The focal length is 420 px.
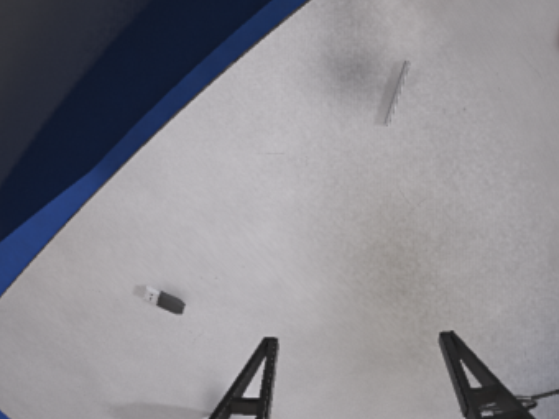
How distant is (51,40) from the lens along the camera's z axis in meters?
0.228

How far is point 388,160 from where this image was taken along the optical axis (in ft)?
0.863

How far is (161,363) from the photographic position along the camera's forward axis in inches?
15.54

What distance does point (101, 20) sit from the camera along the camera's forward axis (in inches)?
10.38

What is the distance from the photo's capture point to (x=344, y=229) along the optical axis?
29.1 centimetres

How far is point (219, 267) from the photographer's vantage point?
12.72 inches

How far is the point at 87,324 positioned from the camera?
1.273 feet

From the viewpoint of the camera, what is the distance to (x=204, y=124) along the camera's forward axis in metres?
0.270

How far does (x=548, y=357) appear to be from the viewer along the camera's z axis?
1.084 ft
